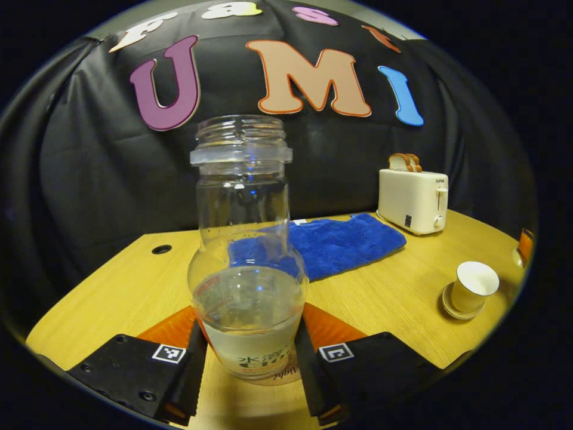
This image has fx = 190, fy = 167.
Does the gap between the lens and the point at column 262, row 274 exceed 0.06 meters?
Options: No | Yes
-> Yes
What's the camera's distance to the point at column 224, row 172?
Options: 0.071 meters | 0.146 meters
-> 0.071 meters
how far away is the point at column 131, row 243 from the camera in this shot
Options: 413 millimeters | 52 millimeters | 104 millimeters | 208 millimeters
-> 413 millimeters
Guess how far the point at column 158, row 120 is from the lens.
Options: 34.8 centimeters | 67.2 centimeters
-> 34.8 centimeters
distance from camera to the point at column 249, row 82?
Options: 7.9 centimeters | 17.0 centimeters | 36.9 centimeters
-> 36.9 centimeters
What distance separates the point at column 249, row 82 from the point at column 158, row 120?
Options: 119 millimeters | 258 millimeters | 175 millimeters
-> 258 millimeters
